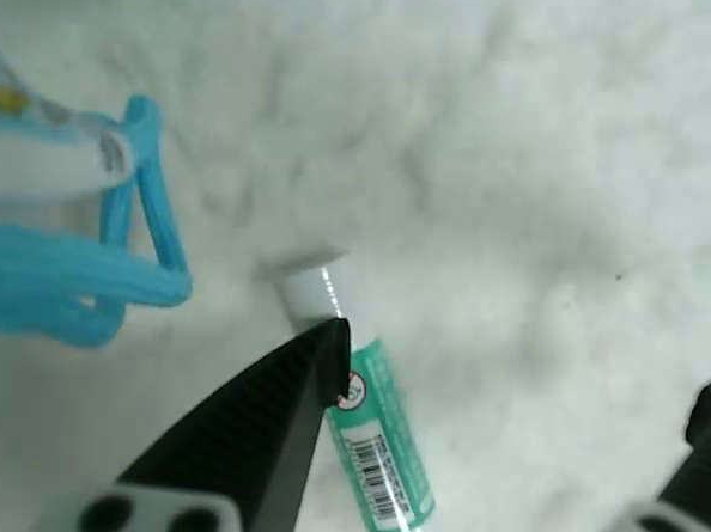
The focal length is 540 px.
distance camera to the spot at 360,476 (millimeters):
143
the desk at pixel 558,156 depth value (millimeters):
135
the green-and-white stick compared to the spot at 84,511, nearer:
spot at 84,511
